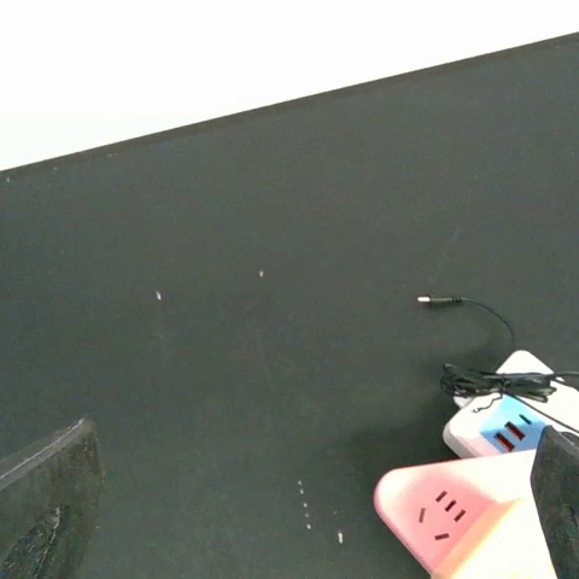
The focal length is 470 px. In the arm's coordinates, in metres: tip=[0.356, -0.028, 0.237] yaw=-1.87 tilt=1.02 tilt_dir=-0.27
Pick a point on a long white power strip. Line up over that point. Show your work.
Long white power strip: at (491, 425)
Spot straight below the gripper: (333, 548)
Gap right in the image: about 0.098 m
Gap up in the image: about 0.066 m
Image right, in the arm's axes = (cos(yaw), sin(yaw)) = (cos(-1.87), sin(-1.87)) = (-0.295, -0.956)
Image up, in the arm's axes = (-sin(yaw), cos(yaw)) = (0.956, -0.295)
Move = gap right * image right + gap up * image up = 0.098 * (-0.295, -0.956) + 0.066 * (0.956, -0.295) = (0.034, -0.113) m
New position = tip + move = (0.356, -0.028) + (0.034, -0.113) = (0.390, -0.141) m
Distance to move = sqrt(0.034^2 + (-0.113)^2) = 0.118 m
Lined up to begin with (within 0.02 m)? 0.118 >= 0.02, so no
